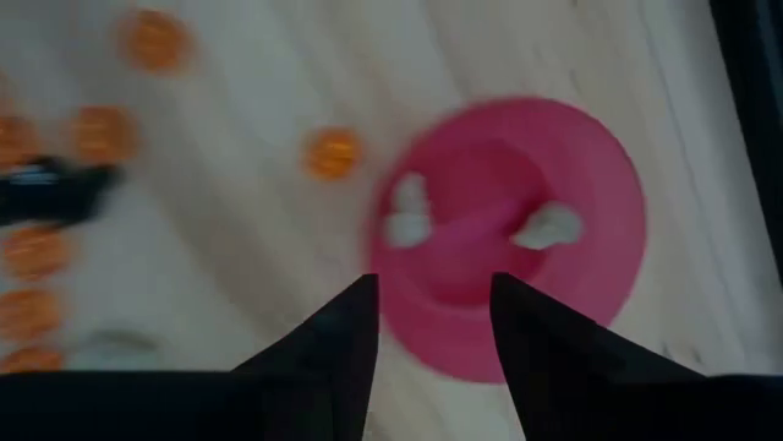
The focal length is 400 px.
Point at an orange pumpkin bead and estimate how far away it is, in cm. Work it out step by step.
Location: (28, 305)
Edge pixels: (30, 289), (30, 341)
Apparent size = 341 - 289 = 52 px
Physical size: about 2.3 cm
Distance from the camera = focal length * physical size / apparent size = 400 * 2.3 / 52 = 17.7 cm
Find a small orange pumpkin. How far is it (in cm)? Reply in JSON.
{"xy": [155, 41], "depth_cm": 16.1}
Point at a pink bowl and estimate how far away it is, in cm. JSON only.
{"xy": [520, 152], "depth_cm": 18.8}
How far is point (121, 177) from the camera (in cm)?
17.0
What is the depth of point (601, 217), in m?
0.178
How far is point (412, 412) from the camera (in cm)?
21.7
